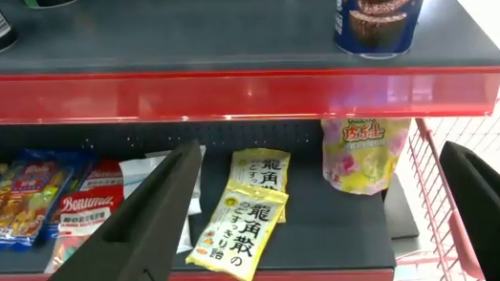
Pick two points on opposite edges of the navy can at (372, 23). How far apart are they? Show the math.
Physical span ≈ 6.0 cm
Endpoints: (336, 23), (416, 23)
Span in the image = 416 - 336 = 80 px
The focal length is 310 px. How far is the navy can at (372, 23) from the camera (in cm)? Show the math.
Depth = focal length · physical span / span in the image = 310 · 6.0 / 80 = 23.2 cm
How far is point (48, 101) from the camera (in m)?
0.254
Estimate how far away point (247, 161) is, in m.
0.732
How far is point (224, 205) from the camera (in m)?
0.655
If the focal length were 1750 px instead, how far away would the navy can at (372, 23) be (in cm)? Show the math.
Depth = focal length · physical span / span in the image = 1750 · 6.0 / 80 = 131.2 cm
